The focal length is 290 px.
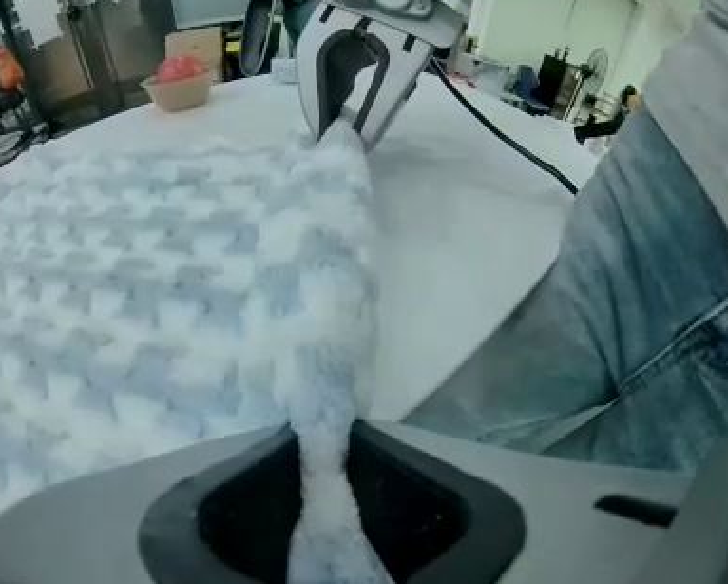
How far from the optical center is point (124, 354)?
11.9cm

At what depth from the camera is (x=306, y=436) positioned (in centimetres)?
10.0

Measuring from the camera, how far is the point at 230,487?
61 millimetres

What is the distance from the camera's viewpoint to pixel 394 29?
16.4cm

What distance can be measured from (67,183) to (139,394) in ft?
0.875

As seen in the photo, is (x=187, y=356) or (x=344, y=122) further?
(x=344, y=122)

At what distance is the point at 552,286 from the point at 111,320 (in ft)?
1.068

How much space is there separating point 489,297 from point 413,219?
3.34 inches

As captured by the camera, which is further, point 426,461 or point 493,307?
point 493,307

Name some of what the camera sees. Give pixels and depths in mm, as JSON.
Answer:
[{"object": "towel", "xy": [166, 292], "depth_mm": 146}]

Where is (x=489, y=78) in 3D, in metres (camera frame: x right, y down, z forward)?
(1.543, -2.447, 2.821)

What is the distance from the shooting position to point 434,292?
0.188 metres

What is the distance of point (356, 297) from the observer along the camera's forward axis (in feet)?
0.424

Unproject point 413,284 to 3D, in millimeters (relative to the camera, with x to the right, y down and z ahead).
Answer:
(32, -5, 190)

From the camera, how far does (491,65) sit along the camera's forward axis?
107.12 inches

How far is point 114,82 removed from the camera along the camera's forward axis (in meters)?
1.956

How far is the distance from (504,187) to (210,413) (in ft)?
1.069

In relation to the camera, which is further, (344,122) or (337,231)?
(344,122)
